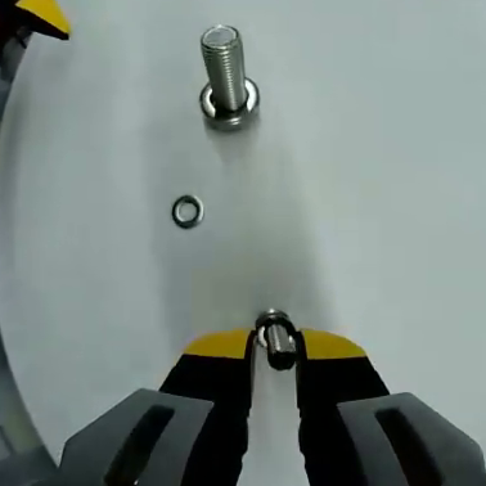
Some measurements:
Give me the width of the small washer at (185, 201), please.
0.019 m

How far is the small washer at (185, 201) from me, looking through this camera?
0.153 m

